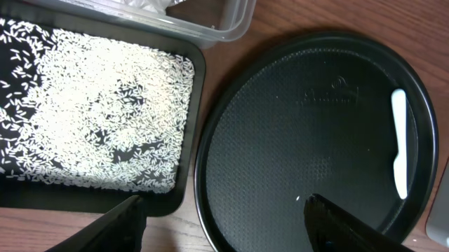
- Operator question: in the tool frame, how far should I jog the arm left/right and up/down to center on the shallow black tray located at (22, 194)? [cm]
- Left 21.3 centimeters; down 9.6 centimeters.
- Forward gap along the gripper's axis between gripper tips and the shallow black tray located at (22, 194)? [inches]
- 4.3 inches.
